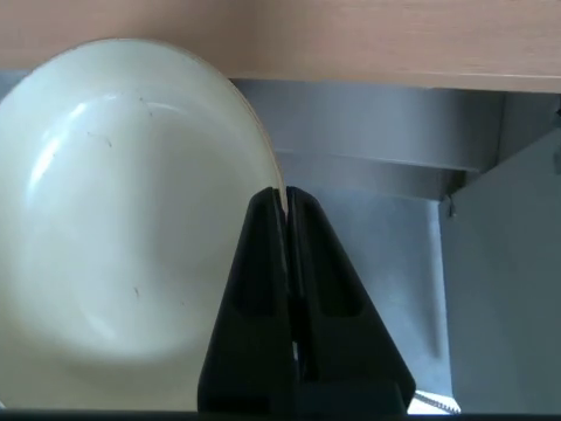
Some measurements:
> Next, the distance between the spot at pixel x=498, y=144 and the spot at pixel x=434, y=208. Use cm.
42.2 cm
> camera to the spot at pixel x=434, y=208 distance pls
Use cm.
94.6 cm
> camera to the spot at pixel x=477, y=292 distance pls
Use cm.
57.7 cm
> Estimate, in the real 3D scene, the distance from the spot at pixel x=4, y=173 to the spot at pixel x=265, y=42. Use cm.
15.6 cm
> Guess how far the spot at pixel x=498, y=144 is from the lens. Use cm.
53.9 cm
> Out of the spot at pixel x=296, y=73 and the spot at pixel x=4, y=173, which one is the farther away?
The spot at pixel x=296, y=73
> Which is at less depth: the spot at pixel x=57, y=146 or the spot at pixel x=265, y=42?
The spot at pixel x=57, y=146
